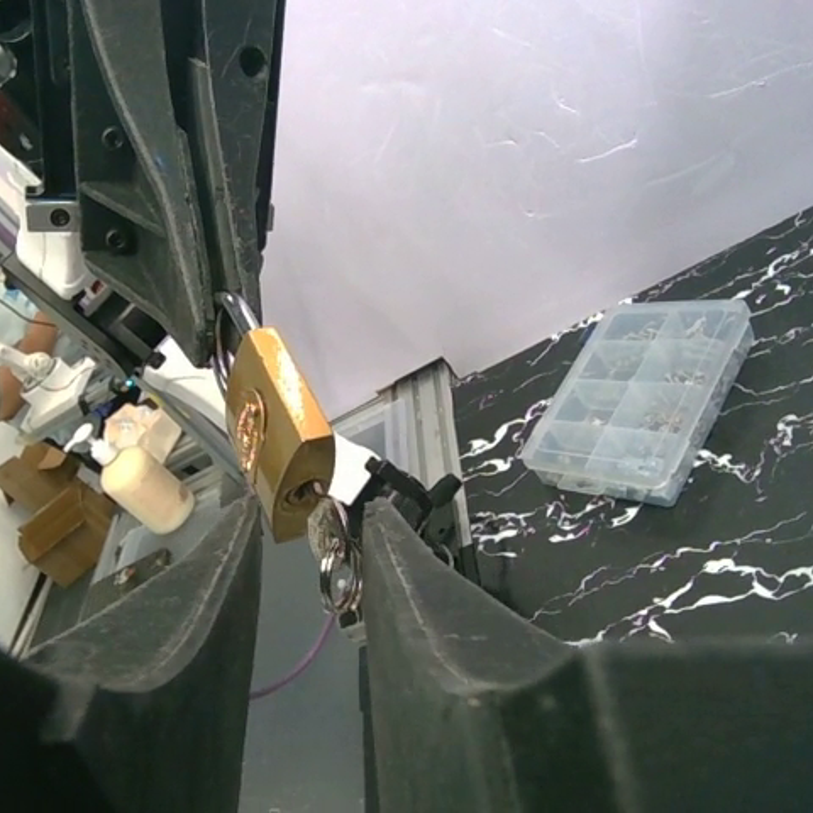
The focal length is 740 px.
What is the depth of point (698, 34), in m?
0.66
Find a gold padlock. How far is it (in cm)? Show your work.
Location: (280, 432)
Edges: (237, 351), (315, 507)
Apparent size = √((315 - 237)² + (507 - 351)²) = 174 px
Physical size ≈ 3.7 cm
Depth = focal length · physical size / apparent size = 740 · 3.7 / 174 = 15.7 cm
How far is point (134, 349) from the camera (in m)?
0.55
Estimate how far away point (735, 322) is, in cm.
63.2
